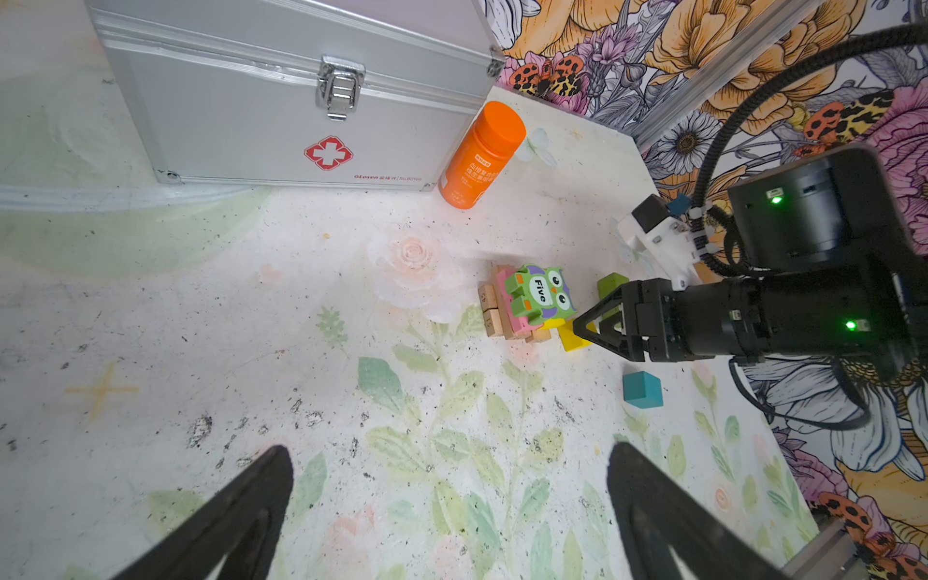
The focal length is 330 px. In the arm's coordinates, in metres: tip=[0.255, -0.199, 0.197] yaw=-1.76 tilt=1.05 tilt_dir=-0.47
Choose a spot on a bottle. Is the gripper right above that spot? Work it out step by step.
Bottle: at (480, 156)
Where the gripper would land: (339, 475)
Offset right in the picture: about 0.084 m
Offset up in the picture: about 0.268 m
Picture right, in the arm's axes = (cos(yaw), sin(yaw)) = (cos(-1.76), sin(-1.76)) = (-0.188, -0.982)
Picture up, in the arm's axes = (-sin(yaw), cos(yaw)) = (0.982, -0.188)
Move = offset right * picture right + offset up * picture up = 0.084 * (-0.188, -0.982) + 0.268 * (0.982, -0.188) = (0.247, -0.133) m
Target = tip + move = (0.255, -0.199) + (0.247, -0.133) = (0.502, -0.332) m
Distance to move = sqrt(0.247^2 + (-0.133)^2) = 0.281 m
Lined up (within 0.02 m)? 0.281 >= 0.02, so no
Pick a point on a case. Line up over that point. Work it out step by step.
Case: at (252, 126)
Where the gripper would land: (339, 475)
Offset right in the picture: about -0.110 m
Offset up in the picture: about 0.213 m
Picture right, in the arm's axes = (cos(yaw), sin(yaw)) = (cos(-1.76), sin(-1.76)) = (-0.188, -0.982)
Picture up, in the arm's axes = (-sin(yaw), cos(yaw)) = (0.982, -0.188)
Move = offset right * picture right + offset up * picture up = -0.110 * (-0.188, -0.982) + 0.213 * (0.982, -0.188) = (0.230, 0.068) m
Target = tip + move = (0.255, -0.199) + (0.230, 0.068) = (0.485, -0.131) m
Distance to move = sqrt(0.230^2 + 0.068^2) = 0.240 m
Lined up before the move (within 0.02 m)? 0.240 >= 0.02, so no
